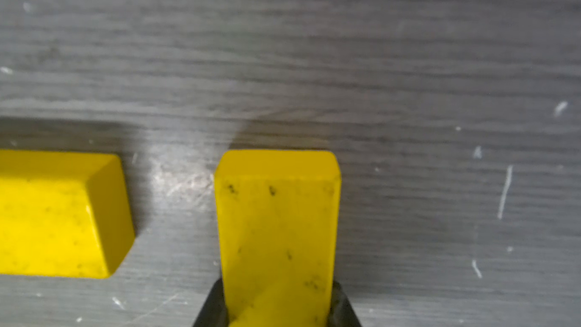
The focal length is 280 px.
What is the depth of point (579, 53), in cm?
6.5
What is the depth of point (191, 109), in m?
0.073
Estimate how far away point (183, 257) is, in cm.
9.1
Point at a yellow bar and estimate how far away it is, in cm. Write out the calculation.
Location: (275, 189)
Edges: (222, 267), (333, 267)
Apparent span = 333 - 222 = 111 px
True span ~ 2.9 cm
Depth = focal length * true span / apparent span = 280 * 2.9 / 111 = 7.3 cm
